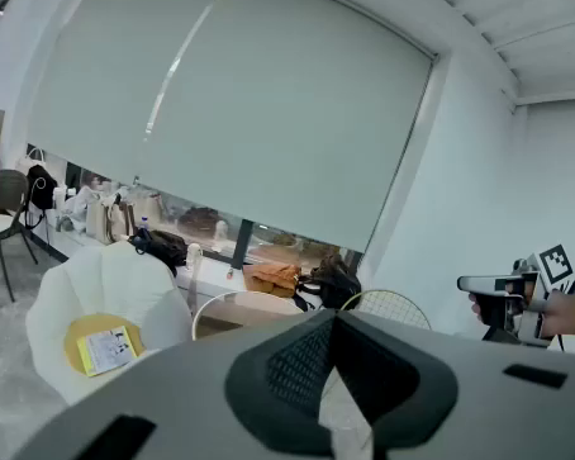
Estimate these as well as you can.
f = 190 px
Operator: How far back from the lens is pixel 404,247?
A) 44.9 inches
B) 12.4 inches
C) 23.6 inches
Robot: A
Operator: depth from camera for pixel 326,275
A) 29.9 inches
B) 46.8 inches
C) 73.3 inches
D) 114.8 inches
Robot: B
Operator: Give me the depth of pixel 221,257.
A) 38.3 inches
B) 25.8 inches
C) 17.4 inches
D) 56.7 inches
Robot: D
Operator: At what distance from the camera does pixel 438,314 appear?
A) 31.3 inches
B) 50.8 inches
Robot: B
